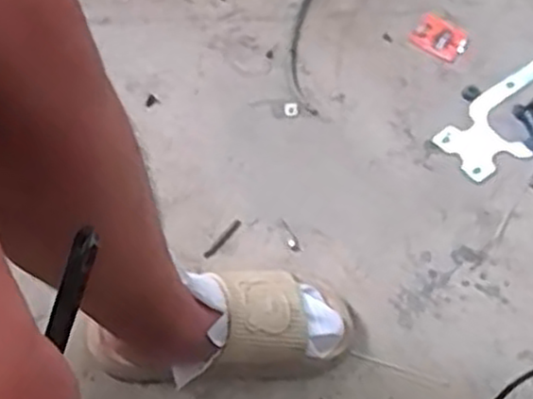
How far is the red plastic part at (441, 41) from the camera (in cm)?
100.8
